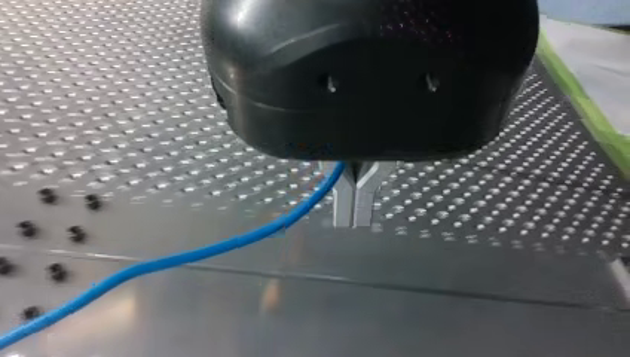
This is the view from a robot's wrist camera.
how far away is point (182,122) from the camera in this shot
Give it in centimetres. 40.3 cm
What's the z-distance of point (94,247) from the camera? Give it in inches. 11.4 in
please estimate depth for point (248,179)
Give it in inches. 14.4 in
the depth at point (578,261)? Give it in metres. 0.374 m
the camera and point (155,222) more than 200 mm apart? yep
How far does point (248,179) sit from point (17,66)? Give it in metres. 0.249 m
